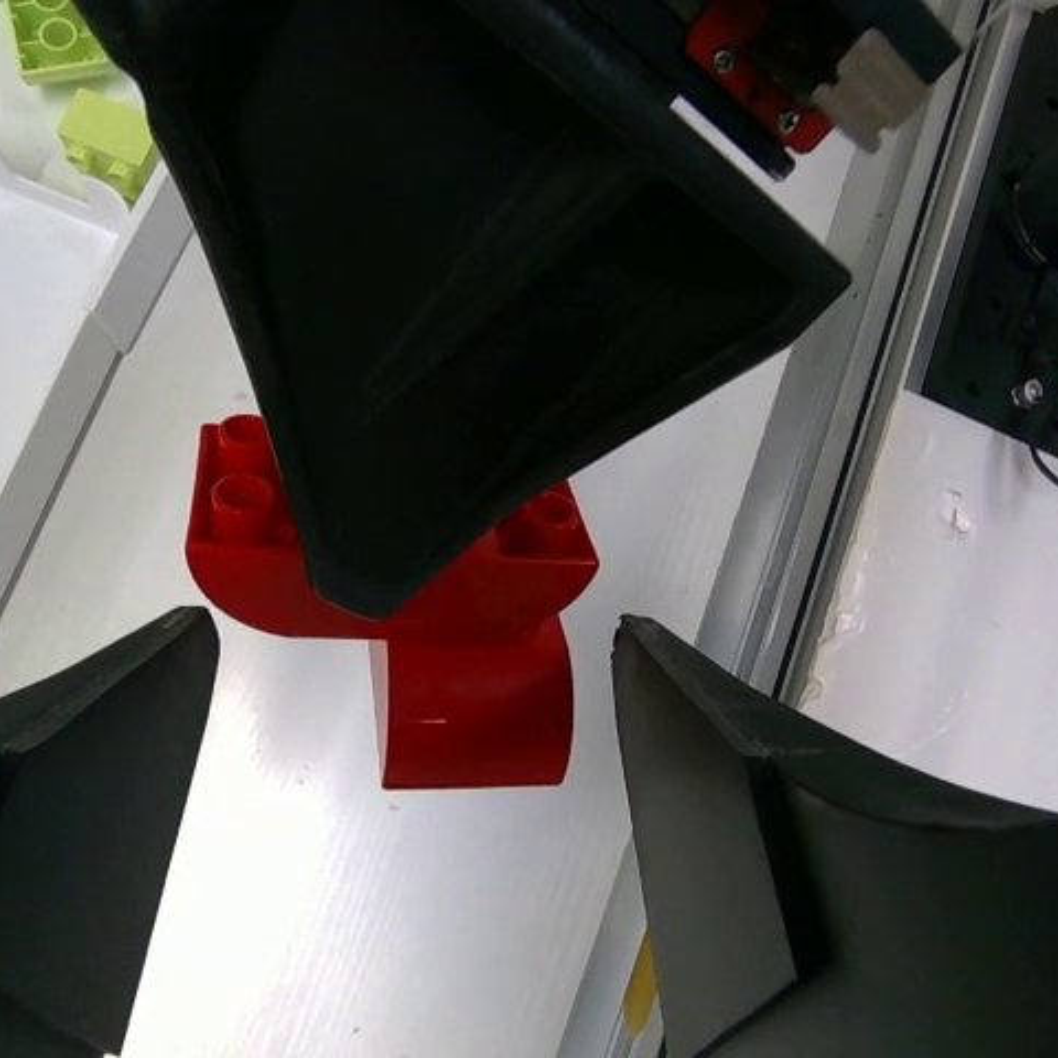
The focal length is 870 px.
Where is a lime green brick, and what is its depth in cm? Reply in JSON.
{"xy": [109, 142], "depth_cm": 29.9}
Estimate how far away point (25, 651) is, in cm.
30.2
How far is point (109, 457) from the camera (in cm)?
31.6
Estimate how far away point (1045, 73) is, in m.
0.374
